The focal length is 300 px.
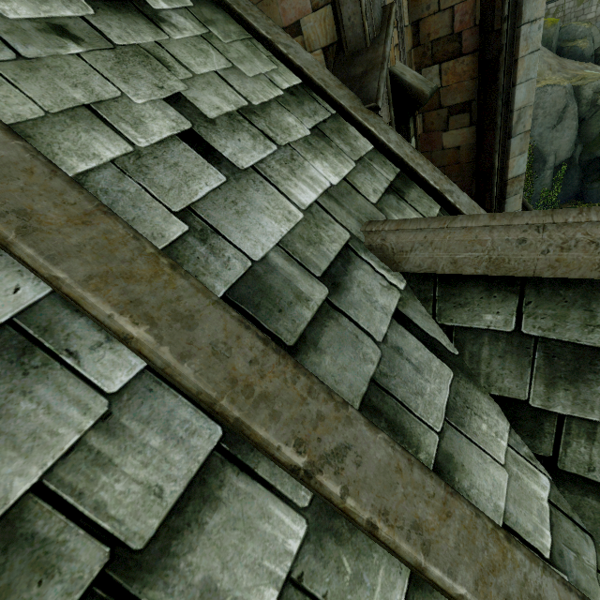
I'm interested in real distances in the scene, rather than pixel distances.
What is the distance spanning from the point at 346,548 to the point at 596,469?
8.26ft

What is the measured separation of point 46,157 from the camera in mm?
2012

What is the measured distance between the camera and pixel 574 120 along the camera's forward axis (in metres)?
19.1

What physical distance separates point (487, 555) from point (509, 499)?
0.71 metres

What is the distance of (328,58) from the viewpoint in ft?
17.0

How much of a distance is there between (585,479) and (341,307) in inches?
109

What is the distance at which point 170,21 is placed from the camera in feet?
11.4

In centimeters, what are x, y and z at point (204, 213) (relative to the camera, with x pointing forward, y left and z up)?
(250, 79, 72)

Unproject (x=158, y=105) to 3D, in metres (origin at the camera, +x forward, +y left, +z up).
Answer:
(2.80, 1.32, 1.82)

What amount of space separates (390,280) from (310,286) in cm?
101

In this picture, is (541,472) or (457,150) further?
(457,150)

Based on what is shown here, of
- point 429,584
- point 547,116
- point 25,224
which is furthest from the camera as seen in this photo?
point 547,116

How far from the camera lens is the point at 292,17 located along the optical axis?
5.05m

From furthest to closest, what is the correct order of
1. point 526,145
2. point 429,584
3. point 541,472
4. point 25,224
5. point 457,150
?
point 457,150
point 526,145
point 541,472
point 429,584
point 25,224

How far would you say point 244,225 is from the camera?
263 cm

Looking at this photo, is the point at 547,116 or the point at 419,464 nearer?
the point at 419,464

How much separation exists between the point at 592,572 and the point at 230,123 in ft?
17.7

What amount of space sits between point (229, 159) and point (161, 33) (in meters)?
1.84

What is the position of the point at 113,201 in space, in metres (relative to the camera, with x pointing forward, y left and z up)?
(2.19, 1.36, 0.72)

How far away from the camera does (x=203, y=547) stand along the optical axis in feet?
5.15

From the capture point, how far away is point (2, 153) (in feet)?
6.18

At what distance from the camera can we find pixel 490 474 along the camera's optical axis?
2.61 metres

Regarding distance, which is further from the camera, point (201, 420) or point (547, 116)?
point (547, 116)
